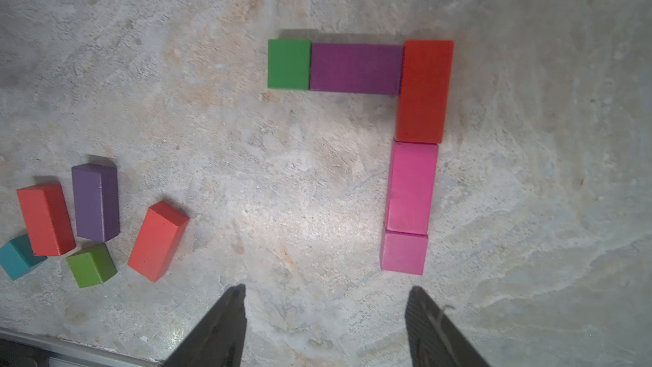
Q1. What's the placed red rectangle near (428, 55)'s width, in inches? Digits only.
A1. 1.2

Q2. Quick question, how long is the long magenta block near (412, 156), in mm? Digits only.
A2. 60

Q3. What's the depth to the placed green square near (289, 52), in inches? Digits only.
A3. 6.9

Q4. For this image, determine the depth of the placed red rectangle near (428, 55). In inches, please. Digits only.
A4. 6.4

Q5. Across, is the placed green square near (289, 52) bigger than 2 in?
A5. no

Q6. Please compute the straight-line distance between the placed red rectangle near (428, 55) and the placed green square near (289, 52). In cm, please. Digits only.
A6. 9.0

